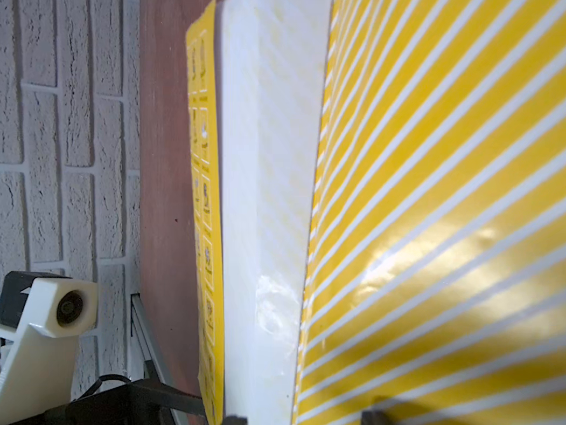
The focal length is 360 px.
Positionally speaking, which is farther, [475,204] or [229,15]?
[229,15]

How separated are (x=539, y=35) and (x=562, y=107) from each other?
1.2 cm

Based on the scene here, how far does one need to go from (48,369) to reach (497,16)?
305 mm

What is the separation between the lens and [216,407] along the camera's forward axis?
20.5 cm

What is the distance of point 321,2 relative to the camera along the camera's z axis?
0.12 meters

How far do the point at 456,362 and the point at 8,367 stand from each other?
0.893 feet

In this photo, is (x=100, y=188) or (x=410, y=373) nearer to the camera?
(x=410, y=373)

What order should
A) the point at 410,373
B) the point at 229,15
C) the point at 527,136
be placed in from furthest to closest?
1. the point at 229,15
2. the point at 410,373
3. the point at 527,136

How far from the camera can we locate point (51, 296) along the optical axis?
0.26m

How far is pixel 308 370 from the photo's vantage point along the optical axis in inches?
5.20

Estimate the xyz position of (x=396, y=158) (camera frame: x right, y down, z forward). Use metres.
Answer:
(0.028, -0.012, 0.088)

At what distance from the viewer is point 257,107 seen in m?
0.13

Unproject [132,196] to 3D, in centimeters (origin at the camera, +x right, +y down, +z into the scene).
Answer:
(-26.6, -2.4, 67.2)

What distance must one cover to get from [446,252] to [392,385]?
0.131 ft

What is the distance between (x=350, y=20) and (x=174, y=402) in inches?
10.09

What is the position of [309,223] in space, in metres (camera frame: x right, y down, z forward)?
(0.009, 0.004, 0.127)

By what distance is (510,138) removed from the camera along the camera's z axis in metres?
0.06

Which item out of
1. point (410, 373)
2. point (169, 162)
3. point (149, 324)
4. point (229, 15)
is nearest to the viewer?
point (410, 373)

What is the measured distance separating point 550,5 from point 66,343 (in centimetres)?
31.3

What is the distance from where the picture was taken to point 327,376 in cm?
12.2

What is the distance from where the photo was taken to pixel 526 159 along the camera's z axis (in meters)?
0.06

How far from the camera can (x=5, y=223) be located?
59.6 centimetres

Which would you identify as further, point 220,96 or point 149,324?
point 149,324
